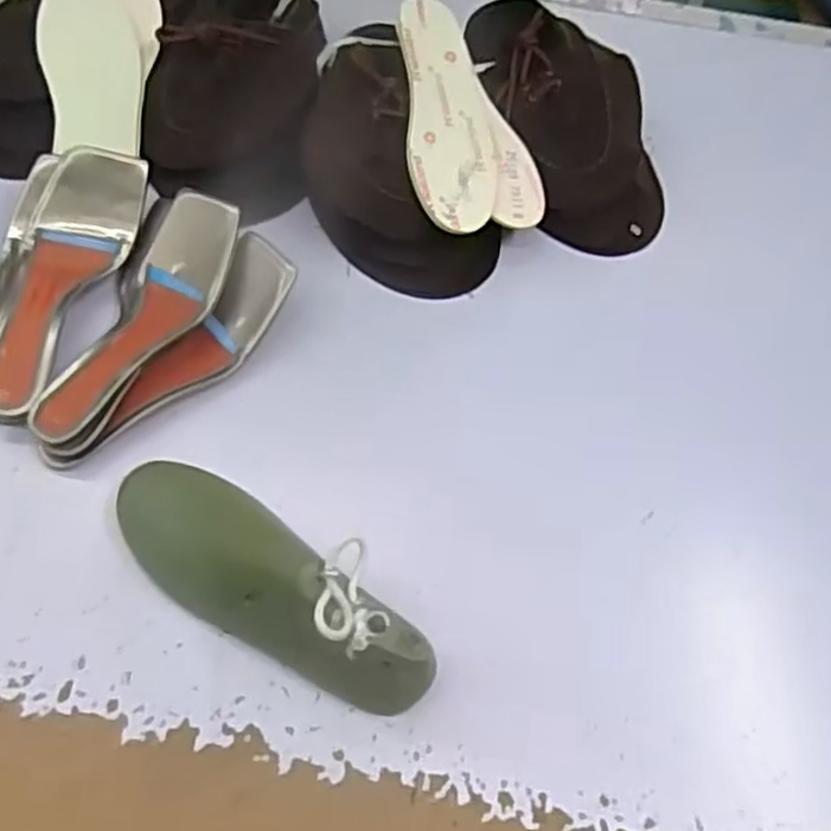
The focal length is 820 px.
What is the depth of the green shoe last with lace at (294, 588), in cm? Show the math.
Edges: (120, 486), (428, 691)
True size ≈ 24.1 cm
Apparent size = √((428 - 120)² + (691 - 486)²) = 370 px
Distance = focal length × true size / apparent size = 820 × 24.1 / 370 = 53.4 cm
